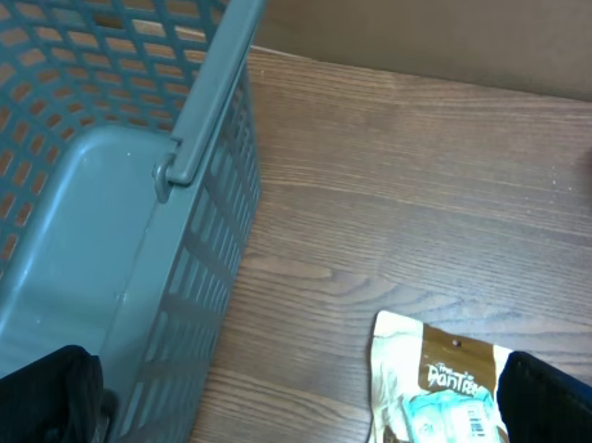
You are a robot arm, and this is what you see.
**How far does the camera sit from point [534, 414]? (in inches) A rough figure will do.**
3 in.

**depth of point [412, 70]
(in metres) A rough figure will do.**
0.50 m.

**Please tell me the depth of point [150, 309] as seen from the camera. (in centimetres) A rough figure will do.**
15 cm.

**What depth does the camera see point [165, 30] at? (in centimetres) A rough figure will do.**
30 cm.

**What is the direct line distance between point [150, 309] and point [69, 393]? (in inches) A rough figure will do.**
3 in.

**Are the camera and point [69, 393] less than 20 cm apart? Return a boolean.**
True

